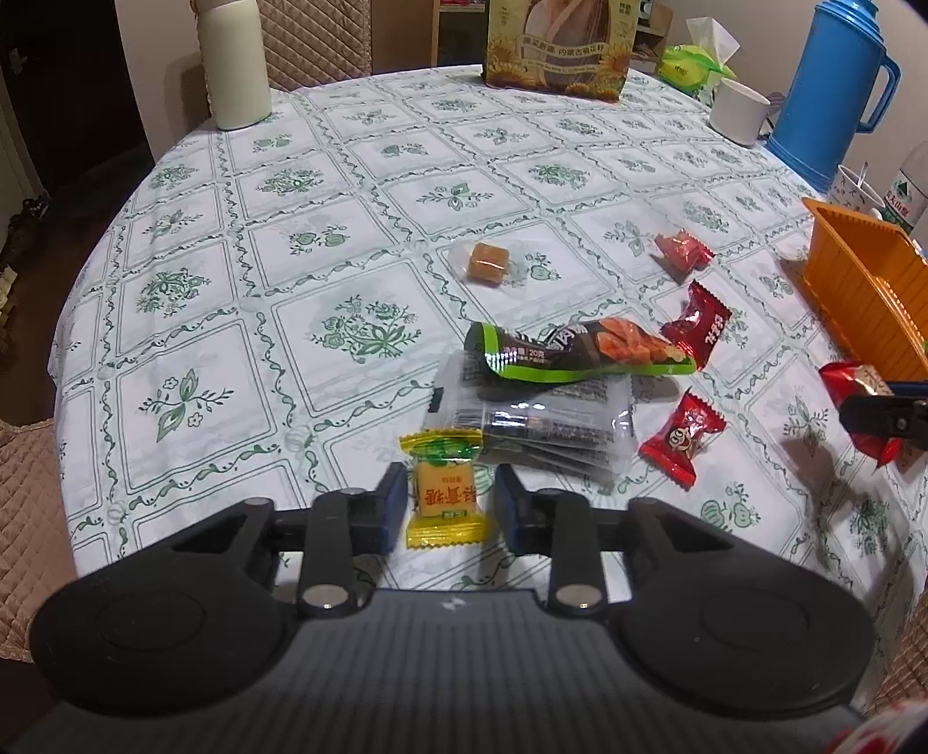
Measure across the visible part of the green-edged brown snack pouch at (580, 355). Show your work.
Physical size ≈ 2.5 cm
Edges: (579, 322), (581, 379)
Size in pixels = √((581 − 579)² + (379 − 322)²) = 57 px
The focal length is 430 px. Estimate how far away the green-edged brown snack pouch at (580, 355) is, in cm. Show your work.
Depth = focal length × physical size ÷ size in pixels = 430 × 2.5 ÷ 57 = 18.9 cm
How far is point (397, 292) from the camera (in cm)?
23.4
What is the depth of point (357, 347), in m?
0.211
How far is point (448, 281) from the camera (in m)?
0.241
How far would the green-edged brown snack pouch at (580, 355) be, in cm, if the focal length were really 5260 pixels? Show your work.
Depth = focal length × physical size ÷ size in pixels = 5260 × 2.5 ÷ 57 = 230.7 cm
